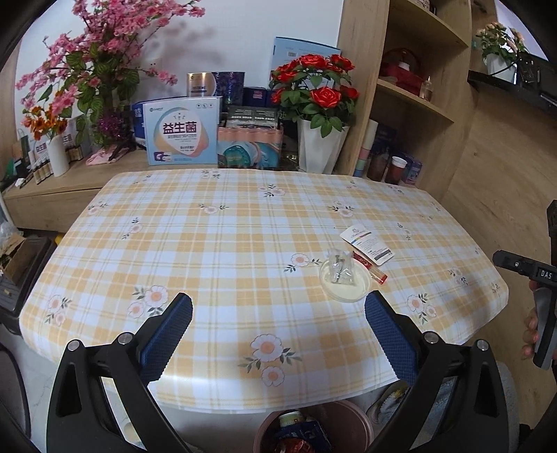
Query: Find the depth of the desk at (244, 244). Answer in meters. No need to be exact. Leave out the unit.
Result: 0.38
Query: Which of the spot at (377, 137) or the spot at (353, 118) is the shorter distance from the camera?
Result: spot at (353, 118)
Query: Which is closer to where the photo was taken from, the spot at (399, 154) or the spot at (202, 268)?
Result: spot at (202, 268)
Query: Let me know the depth of the spot at (394, 359). Answer in meters. No need to be exact. Leave out the unit.
Result: 0.07
Query: Tell me how far it is between the desk at (244, 244) and the spot at (180, 251). Answer in meters. No need to be exact. Leave out the unit.
Result: 0.11
